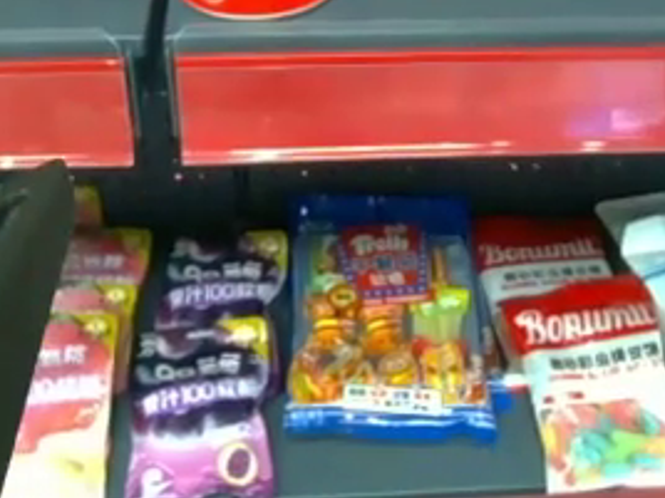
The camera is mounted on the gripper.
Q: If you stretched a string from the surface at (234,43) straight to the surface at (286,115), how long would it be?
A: 1.2 inches.
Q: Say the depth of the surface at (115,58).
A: 11.0 inches.
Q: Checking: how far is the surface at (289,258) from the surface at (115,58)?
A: 17.0 inches.
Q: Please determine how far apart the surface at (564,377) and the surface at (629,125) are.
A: 14.7 inches.
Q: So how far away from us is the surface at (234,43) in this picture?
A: 11.0 inches.
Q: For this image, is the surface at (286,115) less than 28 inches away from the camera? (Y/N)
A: Y.
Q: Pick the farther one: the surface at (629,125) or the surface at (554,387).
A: The surface at (554,387).
